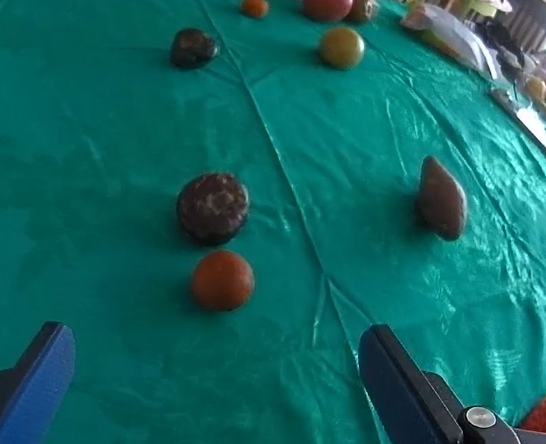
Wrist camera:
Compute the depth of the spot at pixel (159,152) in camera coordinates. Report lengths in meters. Approximately 0.281 meters
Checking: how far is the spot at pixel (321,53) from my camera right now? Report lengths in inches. Approximately 17.6 inches
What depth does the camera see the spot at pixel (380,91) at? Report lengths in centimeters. Approximately 45.6 centimeters
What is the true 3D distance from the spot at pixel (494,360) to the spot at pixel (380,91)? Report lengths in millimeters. Approximately 310 millimeters
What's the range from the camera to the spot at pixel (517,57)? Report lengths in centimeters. Approximately 95.6 centimeters
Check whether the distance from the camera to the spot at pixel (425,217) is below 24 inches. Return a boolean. True
